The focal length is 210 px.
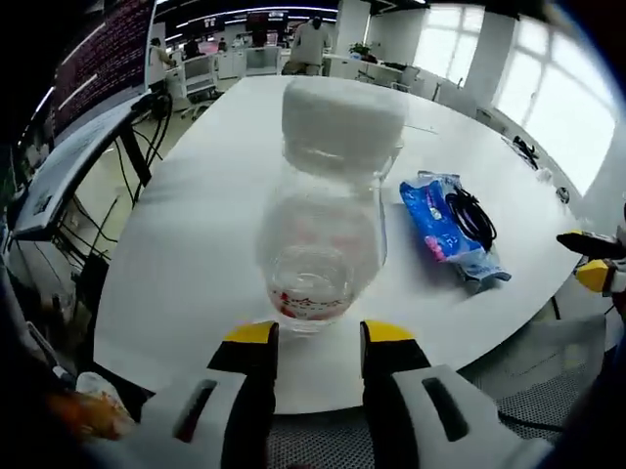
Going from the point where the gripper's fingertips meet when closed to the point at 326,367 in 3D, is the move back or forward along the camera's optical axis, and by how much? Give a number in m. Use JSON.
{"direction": "forward", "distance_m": 0.027}

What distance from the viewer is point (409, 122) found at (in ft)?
1.740

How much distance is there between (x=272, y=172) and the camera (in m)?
0.298

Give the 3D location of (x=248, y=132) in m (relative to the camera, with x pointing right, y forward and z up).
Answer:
(-0.147, 0.377, 0.209)

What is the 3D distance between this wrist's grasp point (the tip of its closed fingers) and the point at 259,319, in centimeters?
7.7

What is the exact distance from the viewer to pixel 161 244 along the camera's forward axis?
203mm

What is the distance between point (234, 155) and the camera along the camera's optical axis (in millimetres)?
319

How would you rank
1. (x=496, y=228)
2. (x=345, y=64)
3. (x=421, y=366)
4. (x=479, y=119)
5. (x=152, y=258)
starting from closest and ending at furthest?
(x=421, y=366), (x=152, y=258), (x=496, y=228), (x=479, y=119), (x=345, y=64)

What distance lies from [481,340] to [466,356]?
0.035 metres

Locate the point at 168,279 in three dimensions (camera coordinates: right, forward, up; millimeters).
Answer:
(-166, 179, -52)

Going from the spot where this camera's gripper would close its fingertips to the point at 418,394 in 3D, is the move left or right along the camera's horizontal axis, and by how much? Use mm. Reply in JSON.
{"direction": "right", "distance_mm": 33}

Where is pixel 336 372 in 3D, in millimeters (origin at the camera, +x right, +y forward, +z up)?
(15, 149, -122)

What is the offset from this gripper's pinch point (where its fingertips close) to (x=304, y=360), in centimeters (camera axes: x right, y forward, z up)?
(-1.0, 3.0, -6.0)

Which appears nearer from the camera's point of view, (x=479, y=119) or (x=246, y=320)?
(x=246, y=320)

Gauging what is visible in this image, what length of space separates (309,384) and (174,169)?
379 millimetres

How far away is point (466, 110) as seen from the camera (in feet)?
4.230

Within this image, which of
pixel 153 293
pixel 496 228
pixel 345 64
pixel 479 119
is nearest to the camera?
pixel 153 293

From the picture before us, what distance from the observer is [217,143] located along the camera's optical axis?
346mm

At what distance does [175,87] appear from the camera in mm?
1667

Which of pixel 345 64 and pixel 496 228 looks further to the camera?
pixel 345 64

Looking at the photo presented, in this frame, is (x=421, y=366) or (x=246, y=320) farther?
(x=246, y=320)

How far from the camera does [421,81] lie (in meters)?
2.426

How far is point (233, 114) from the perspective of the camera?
438 millimetres

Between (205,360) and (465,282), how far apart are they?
0.305 meters

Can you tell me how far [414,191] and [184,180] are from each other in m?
0.350

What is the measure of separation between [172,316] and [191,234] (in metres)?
0.101

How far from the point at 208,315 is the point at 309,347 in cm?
10.0
